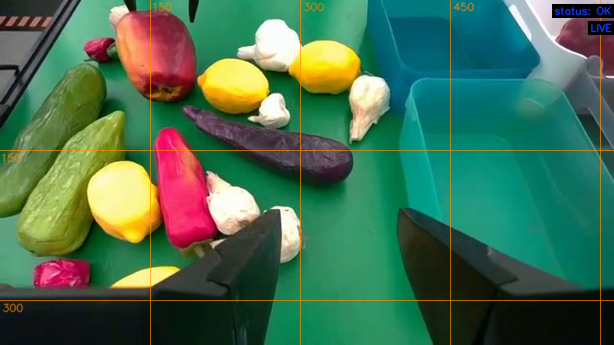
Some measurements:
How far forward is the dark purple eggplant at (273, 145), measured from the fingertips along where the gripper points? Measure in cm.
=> Approximately 16.4 centimetres
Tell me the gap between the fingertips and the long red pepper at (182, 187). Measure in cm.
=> Approximately 17.2 centimetres
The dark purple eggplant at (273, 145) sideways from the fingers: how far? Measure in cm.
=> Left 3.9 centimetres
